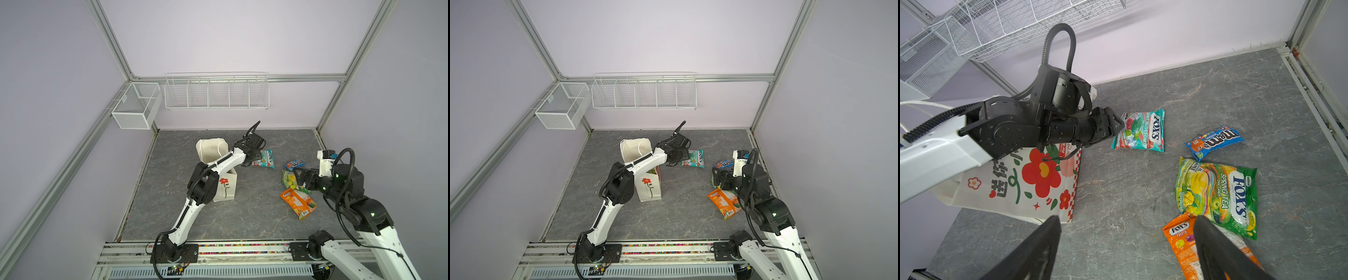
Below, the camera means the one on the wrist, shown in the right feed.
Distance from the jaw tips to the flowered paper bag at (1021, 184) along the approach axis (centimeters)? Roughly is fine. 18
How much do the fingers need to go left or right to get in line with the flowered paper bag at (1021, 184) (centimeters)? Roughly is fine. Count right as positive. -20
